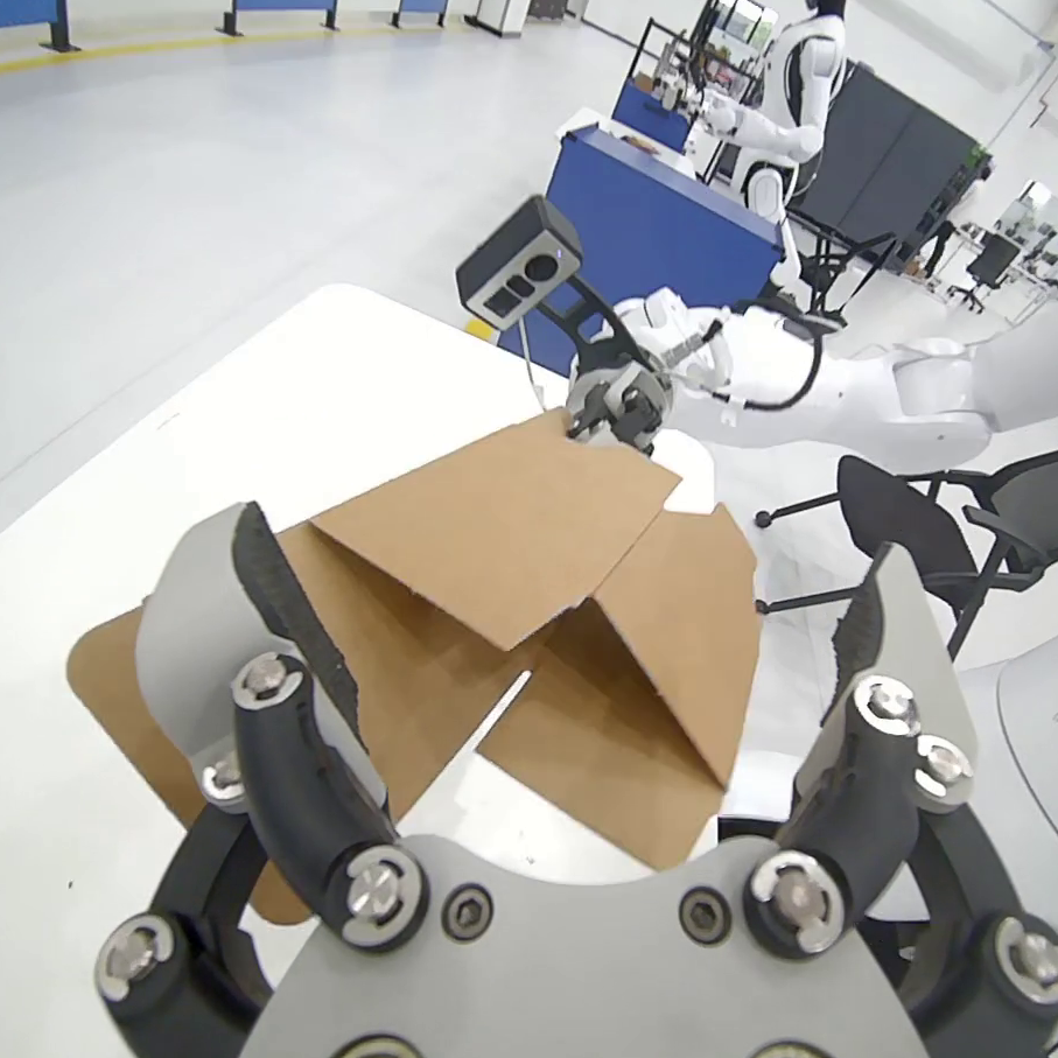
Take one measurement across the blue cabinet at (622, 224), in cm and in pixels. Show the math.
Physical span ≈ 61.3 cm
Endpoints: (549, 186), (757, 295)
Span in the image = sqrt((757 - 549)^2 + (295 - 186)^2) = 235 px
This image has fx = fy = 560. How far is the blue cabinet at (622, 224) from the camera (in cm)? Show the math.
Depth = focal length * physical span / span in the image = 560 * 61.3 / 235 = 146.1 cm
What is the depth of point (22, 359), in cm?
125.9
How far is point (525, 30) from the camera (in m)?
5.913
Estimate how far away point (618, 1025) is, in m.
0.049
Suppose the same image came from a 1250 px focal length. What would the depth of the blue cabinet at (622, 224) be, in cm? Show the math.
Depth = focal length * physical span / span in the image = 1250 * 61.3 / 235 = 326.1 cm
